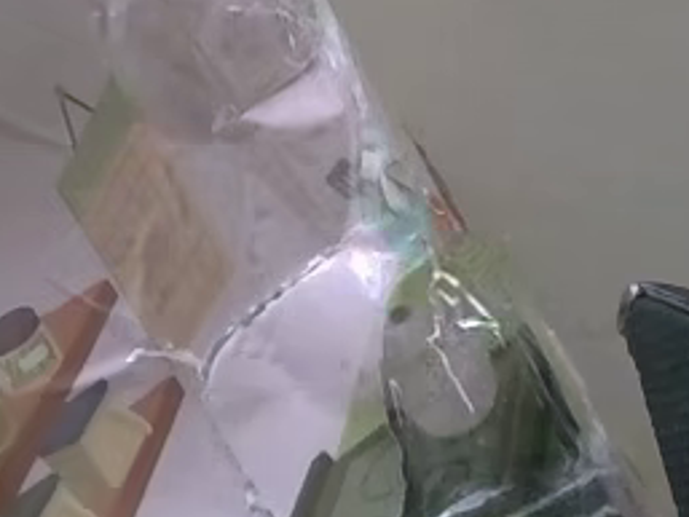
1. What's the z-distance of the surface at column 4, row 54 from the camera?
10.2 cm.
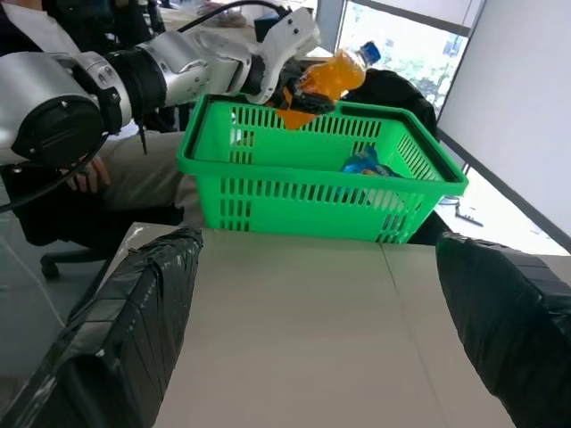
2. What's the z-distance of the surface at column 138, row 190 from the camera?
88.7 cm.
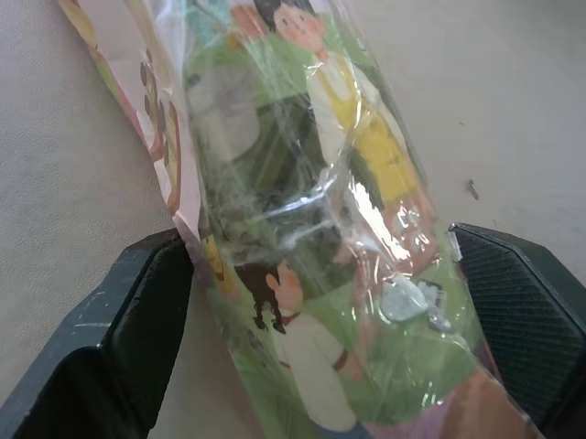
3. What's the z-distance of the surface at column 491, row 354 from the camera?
7.3 cm.
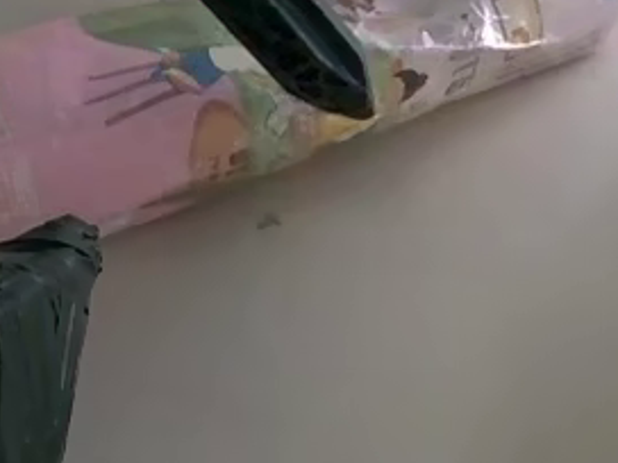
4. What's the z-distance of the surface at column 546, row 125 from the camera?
32.5 cm.
